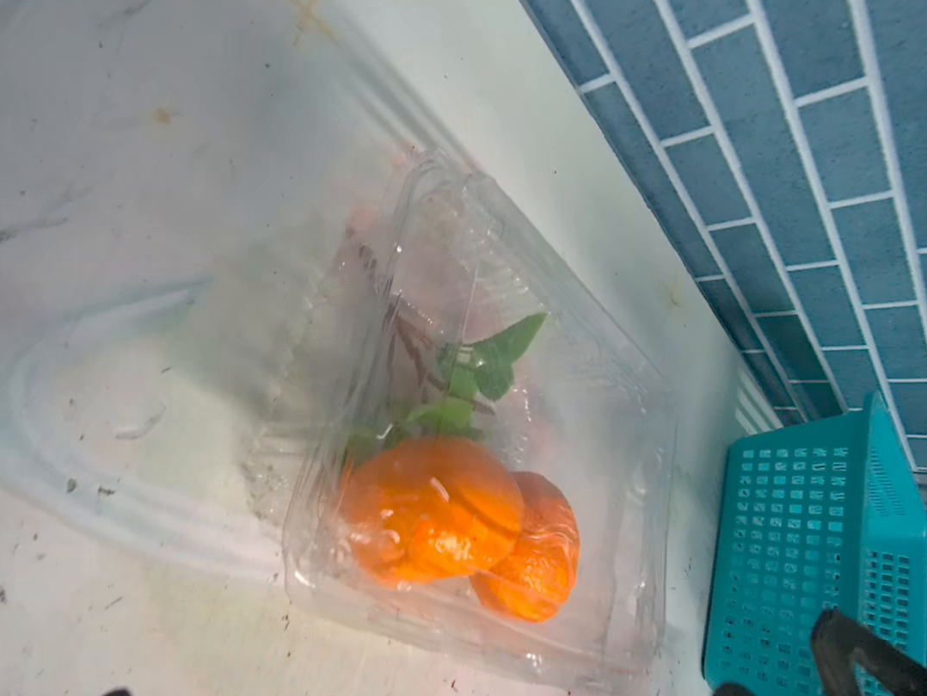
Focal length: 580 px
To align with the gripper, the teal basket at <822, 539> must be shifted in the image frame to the left.
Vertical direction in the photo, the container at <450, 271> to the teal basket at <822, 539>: down.
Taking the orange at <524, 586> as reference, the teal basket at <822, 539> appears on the right side in the photo.
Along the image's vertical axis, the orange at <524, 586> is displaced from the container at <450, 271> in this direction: down.
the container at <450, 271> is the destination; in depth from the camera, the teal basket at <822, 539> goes closer
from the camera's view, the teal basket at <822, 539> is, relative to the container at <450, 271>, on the right.
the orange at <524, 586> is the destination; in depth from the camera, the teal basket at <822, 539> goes closer
